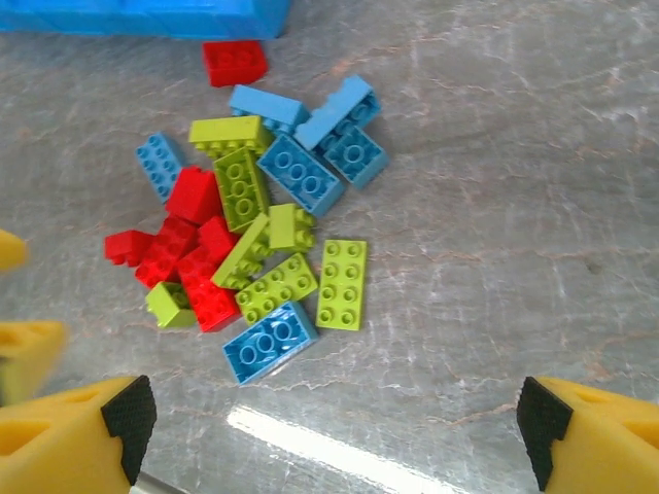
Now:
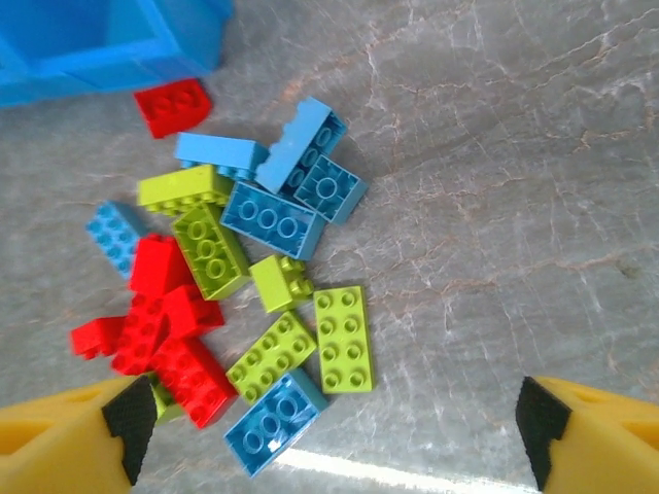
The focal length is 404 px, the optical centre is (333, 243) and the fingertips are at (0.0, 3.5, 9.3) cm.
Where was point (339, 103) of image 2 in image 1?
[379, 85]
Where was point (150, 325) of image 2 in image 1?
[176, 245]
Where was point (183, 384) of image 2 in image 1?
[199, 290]
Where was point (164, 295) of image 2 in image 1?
[193, 222]
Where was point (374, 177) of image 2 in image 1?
[396, 153]
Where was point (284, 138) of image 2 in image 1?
[326, 105]
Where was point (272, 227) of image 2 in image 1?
[298, 181]
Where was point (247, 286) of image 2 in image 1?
[267, 226]
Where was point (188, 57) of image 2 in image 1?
[259, 20]
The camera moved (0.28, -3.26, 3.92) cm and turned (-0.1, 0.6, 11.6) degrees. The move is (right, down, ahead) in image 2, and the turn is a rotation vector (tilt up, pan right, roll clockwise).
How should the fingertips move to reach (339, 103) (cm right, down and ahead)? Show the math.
Match in image 1: (379, 85)
Lens distortion: small
Without the rotation = (379, 85) rotated by (0.1, -0.6, -11.6) degrees = (342, 79)
Shift in y = 79 - 103 = -24 px
Pixels from centre = 79 - 243 = -164 px
Depth = (focal length * move down - pixels from centre * move ahead) / shift = (404 * (-3.26) - (-164) * 3.92) / (-24) = (-1317.04 - (-642.88)) / (-24) = -674.16 / (-24) = 28.1 cm
Right of the camera = (x - centre x) * depth / focal length = (339 - 333) * 28.1 / 404 = 0.4 cm
Down from the camera = (y - centre y) * depth / focal length = (103 - 243) * 28.1 / 404 = -9.7 cm
From the fingertips = (right, down, depth) - fingertips = (0.4, -9.7, 28.1) - (0.0, 3.5, 9.3) = (0.4, -13.2, 18.8) cm
If I closed now, would that point be between the fingertips? no
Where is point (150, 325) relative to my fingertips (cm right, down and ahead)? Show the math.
Match in image 1: (176, 245)
Lens distortion: small
Without the rotation = (176, 245) rotated by (0.1, -0.6, -11.6) degrees = (175, 276)
Shift in y = 276 - 325 = -49 px
Pixels from centre = 276 - 243 = 33 px
Depth = (focal length * move down - pixels from centre * move ahead) / shift = (404 * (-3.26) - 33 * 3.92) / (-49) = (-1317.04 - 129.36) / (-49) = -1446.4 / (-49) = 29.5 cm
Right of the camera = (x - centre x) * depth / focal length = (150 - 333) * 29.5 / 404 = -13.4 cm
Down from the camera = (y - centre y) * depth / focal length = (325 - 243) * 29.5 / 404 = 6.0 cm
From the fingertips = (right, down, depth) - fingertips = (-13.4, 6.0, 29.5) - (0.0, 3.5, 9.3) = (-13.4, 2.5, 20.2) cm
If I closed now, would that point be between the fingertips? no
